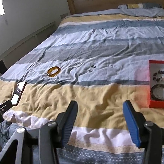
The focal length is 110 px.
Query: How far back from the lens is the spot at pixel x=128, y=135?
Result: 23.6 cm
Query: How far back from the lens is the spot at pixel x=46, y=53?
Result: 80.2 cm
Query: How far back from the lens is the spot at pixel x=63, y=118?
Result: 9.1 cm
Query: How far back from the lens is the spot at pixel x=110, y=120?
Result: 28.5 cm
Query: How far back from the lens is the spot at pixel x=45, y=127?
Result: 7.8 cm
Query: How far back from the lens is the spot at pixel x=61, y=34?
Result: 120.9 cm
